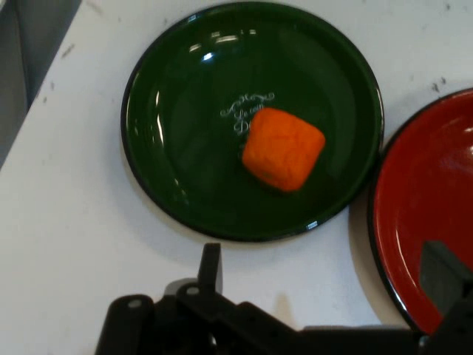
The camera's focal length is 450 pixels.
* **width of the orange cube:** 5.7 cm
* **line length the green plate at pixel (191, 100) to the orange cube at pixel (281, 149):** 11.8 cm
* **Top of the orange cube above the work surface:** 5.7 cm
